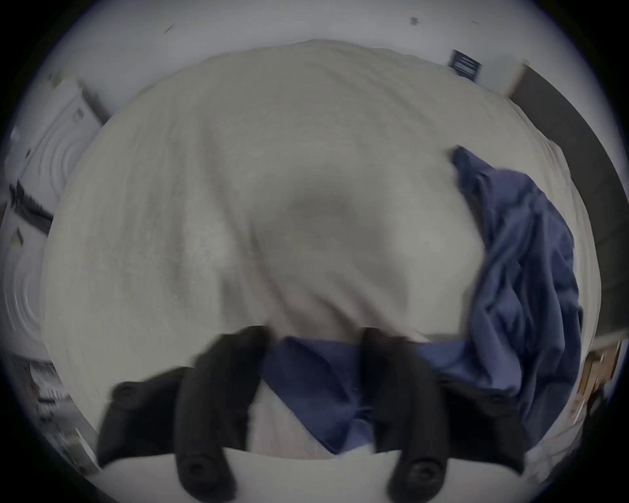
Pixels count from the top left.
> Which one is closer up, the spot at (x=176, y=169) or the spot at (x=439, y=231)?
The spot at (x=439, y=231).
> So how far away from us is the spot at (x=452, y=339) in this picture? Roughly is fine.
10 cm.
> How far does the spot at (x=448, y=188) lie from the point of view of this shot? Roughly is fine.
13 cm.
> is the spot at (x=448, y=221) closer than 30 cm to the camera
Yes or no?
Yes.
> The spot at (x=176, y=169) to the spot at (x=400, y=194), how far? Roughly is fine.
22 cm.
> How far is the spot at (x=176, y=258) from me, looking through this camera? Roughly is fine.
12 cm.
